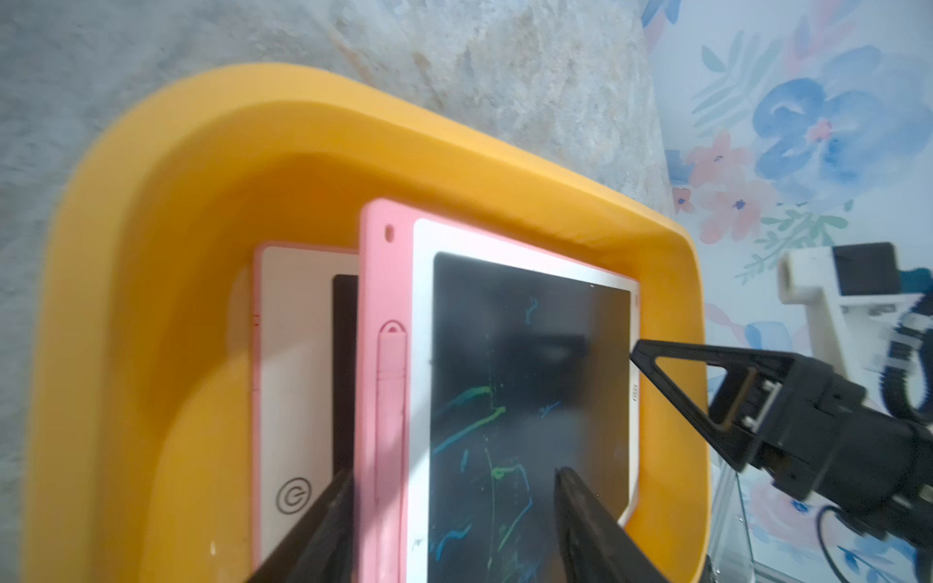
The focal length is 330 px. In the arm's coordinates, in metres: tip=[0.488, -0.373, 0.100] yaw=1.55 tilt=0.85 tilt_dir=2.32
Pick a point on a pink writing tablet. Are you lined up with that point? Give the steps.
Pink writing tablet: pixel (531, 378)
Going straight down, the gripper lands at: (433, 466)
Gap right in the picture ≈ 0.059 m
Gap up in the picture ≈ 0.019 m
Picture right, in the arm's axes = (cos(yaw), sin(yaw)) = (cos(1.55), sin(1.55)) = (0.021, 1.000)
Picture up, in the arm's axes = (-sin(yaw), cos(yaw)) = (-1.000, 0.021)
Move = gap right × picture right + gap up × picture up = 0.059 × (0.021, 1.000) + 0.019 × (-1.000, 0.021) = (-0.018, 0.059) m
Goal = tip + move = (0.488, -0.373) + (-0.018, 0.059) = (0.470, -0.314) m
Distance to move = √((-0.018)² + 0.059²) = 0.062 m
Lined up (within 0.02 m)? 0.062 ≥ 0.02, so no
